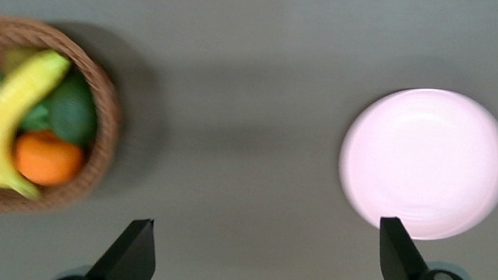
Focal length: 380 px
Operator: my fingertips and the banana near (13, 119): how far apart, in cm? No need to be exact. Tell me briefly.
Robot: That's about 42 cm.
